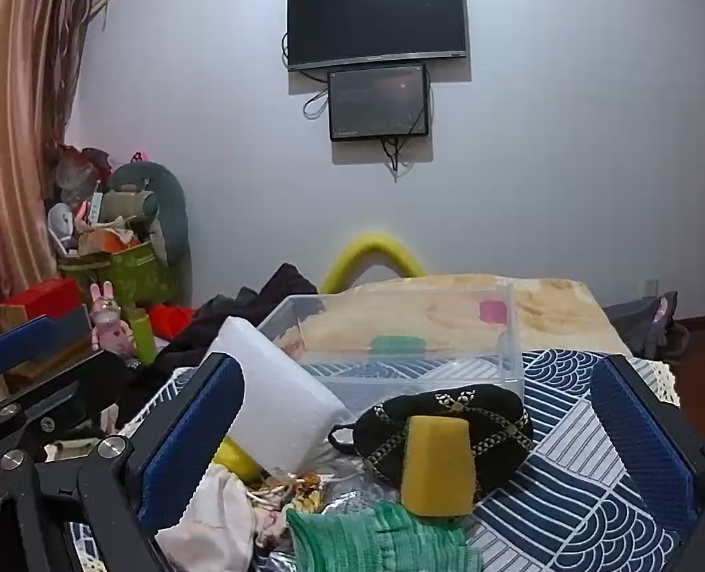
What is the true 3D distance from point column 425, row 26 to the sponge at column 437, row 464 (m)?
Approximately 1.59m

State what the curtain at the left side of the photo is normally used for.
It is normally used to cover a window for privacy or to block light.

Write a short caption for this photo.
A gripper reaches over assorted household items on a patterned cloth in a cluttered room.

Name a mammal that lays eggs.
The platypus is a mammal that lays eggs.

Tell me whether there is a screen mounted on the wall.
Yes, there is.

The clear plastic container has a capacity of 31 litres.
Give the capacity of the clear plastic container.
31 litres

